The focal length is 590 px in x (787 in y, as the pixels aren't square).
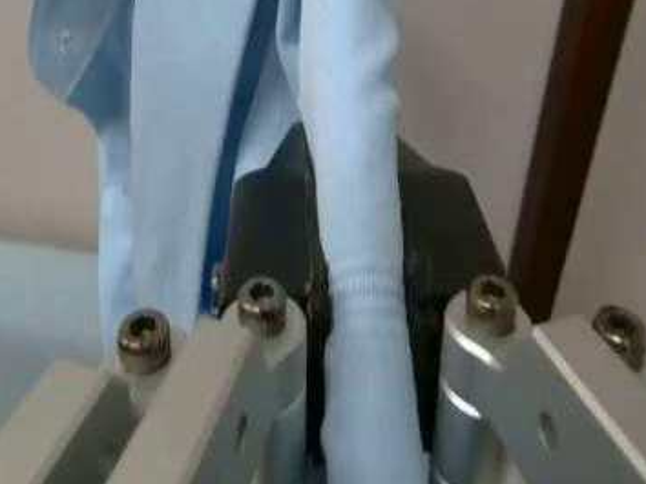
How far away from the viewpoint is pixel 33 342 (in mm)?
726

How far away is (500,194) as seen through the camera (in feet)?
2.06

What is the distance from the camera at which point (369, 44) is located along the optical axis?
0.382 ft

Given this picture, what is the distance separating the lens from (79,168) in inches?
26.19

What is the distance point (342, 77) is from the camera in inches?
4.52
